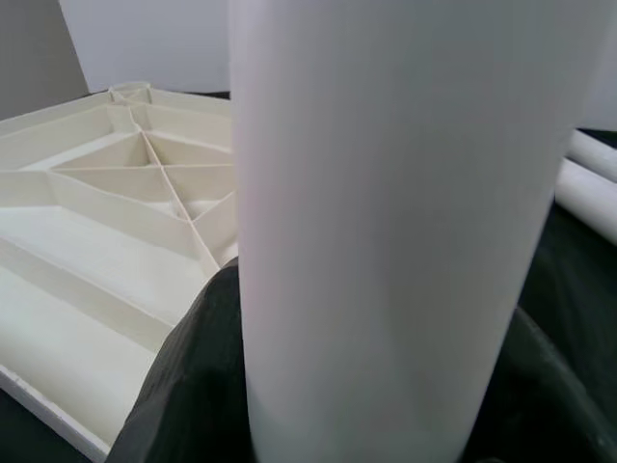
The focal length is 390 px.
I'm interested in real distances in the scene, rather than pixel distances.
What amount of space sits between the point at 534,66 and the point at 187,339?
58mm

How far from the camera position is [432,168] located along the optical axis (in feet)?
0.141

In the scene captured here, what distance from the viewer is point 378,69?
40mm

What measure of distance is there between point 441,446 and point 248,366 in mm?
30

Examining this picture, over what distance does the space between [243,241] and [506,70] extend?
0.038m

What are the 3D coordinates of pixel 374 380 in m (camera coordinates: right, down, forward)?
(0.009, 0.021, 0.052)

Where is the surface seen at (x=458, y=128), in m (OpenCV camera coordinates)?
(0.016, -0.011, 0.042)

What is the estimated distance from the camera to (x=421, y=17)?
0.038 meters

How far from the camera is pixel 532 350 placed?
0.192ft

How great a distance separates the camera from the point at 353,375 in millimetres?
52

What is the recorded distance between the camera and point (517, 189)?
4.7 centimetres

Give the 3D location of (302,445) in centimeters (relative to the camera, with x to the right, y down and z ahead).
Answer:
(-0.1, 3.1, 5.5)

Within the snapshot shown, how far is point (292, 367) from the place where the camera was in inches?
2.04

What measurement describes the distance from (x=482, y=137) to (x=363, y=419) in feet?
0.128

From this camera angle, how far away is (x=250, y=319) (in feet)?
0.176

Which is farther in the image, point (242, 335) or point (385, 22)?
point (242, 335)

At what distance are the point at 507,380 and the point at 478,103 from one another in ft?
0.134

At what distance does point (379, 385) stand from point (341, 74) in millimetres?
39

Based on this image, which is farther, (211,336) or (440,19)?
(211,336)

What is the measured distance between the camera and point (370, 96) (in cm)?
4.1
